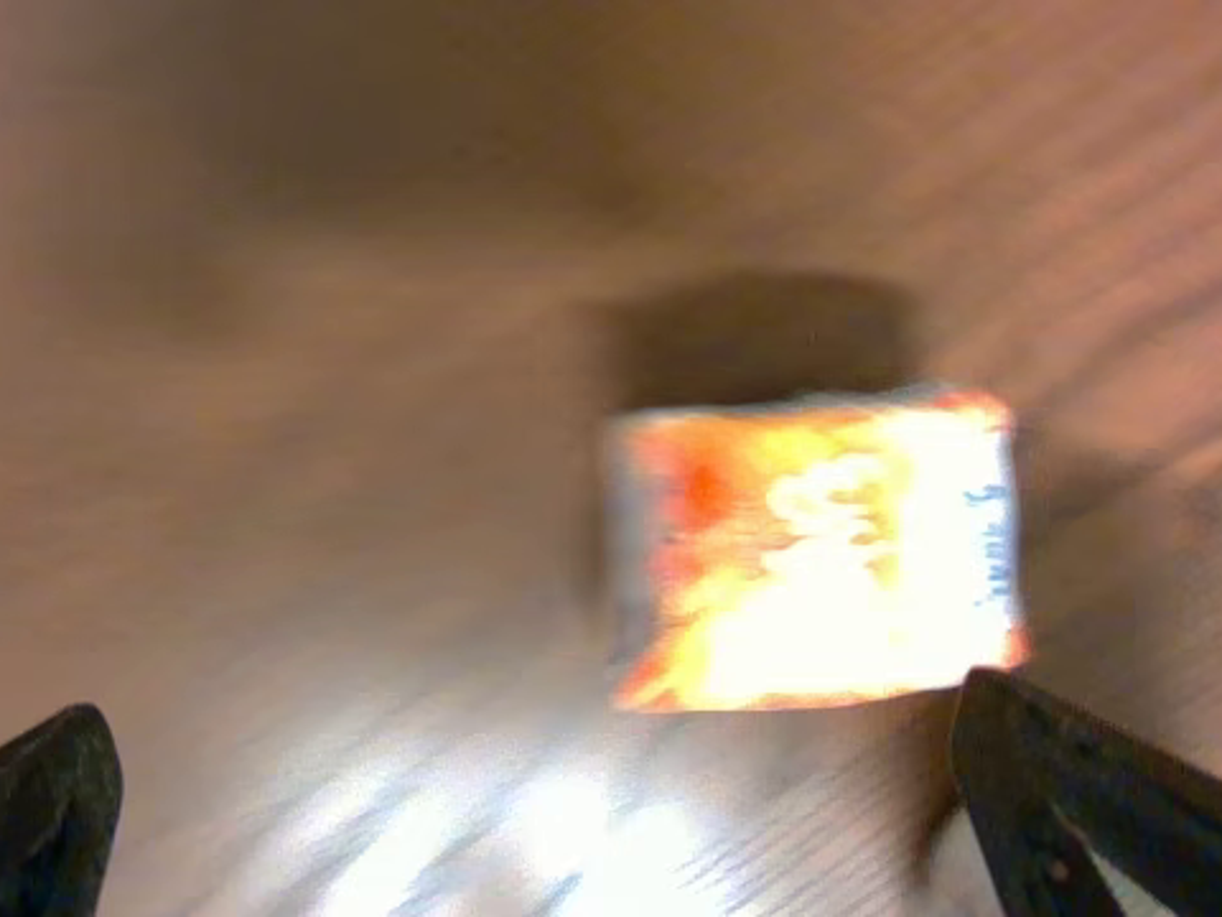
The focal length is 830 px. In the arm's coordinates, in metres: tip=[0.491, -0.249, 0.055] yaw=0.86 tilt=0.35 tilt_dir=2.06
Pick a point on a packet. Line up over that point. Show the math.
Packet: at (813, 510)
Where the gripper would land: (469, 600)
Error right in the picture ≈ 0.055 m
Error up in the picture ≈ 0.022 m
Picture right, in the arm's axes = (cos(yaw), sin(yaw)) = (cos(0.86), sin(0.86)) = (0.652, 0.758)
Picture up, in the arm's axes = (-sin(yaw), cos(yaw)) = (-0.758, 0.652)
Move = error right × picture right + error up × picture up = 0.055 × (0.652, 0.758) + 0.022 × (-0.758, 0.652) = (0.019, 0.056) m
Goal = tip + move = (0.491, -0.249) + (0.019, 0.056) = (0.510, -0.193) m
Length of the move = √(0.019² + 0.056²) = 0.059 m
Already lined up (within 0.02 m)? 0.059 ≥ 0.02, so no
